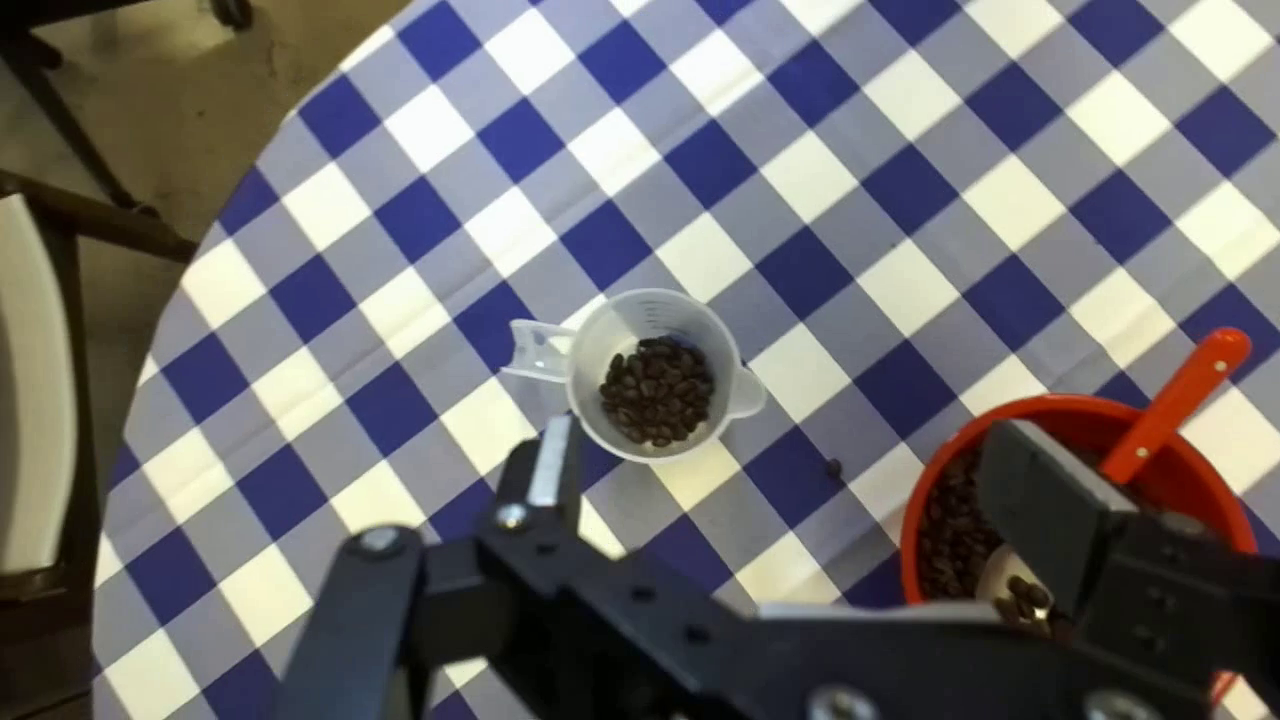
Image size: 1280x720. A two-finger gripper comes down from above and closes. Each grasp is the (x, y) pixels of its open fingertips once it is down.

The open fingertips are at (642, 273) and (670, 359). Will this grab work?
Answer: Yes

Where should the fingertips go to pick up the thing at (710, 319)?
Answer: [[635, 382], [770, 420]]

